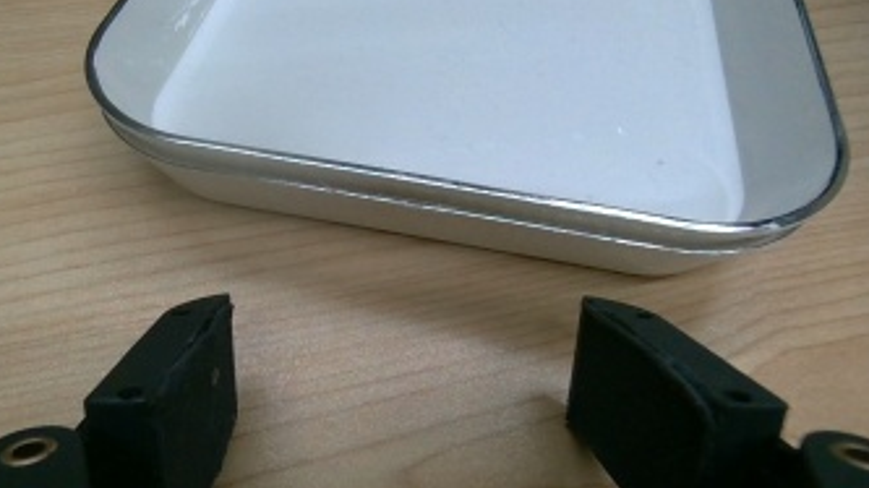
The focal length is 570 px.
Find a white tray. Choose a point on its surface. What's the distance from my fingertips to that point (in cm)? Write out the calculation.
Where the fingertips would meet: pixel (398, 341), depth ≈ 11.4 cm
White tray: pixel (473, 108), depth ≈ 14.2 cm
Ahead = object depth − fingertip depth = 14.2 − 11.4 = 2.8 cm
Right of the fingertips ≈ 2.1 cm
Down from the fingertips ≈ -5.7 cm
Total distance = √(ahead² + right² + down²) = √(2.8² + 2.1² + (-5.7)²) = 6.7 cm
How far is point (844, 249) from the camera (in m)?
0.127
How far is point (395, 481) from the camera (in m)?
0.101
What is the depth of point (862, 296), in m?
0.121
